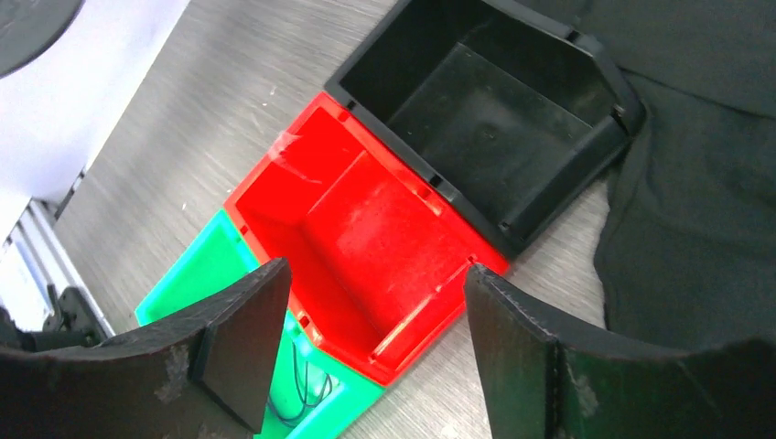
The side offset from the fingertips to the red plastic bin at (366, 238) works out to 1.1 cm to the left.
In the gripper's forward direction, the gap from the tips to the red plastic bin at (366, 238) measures 12.6 cm.
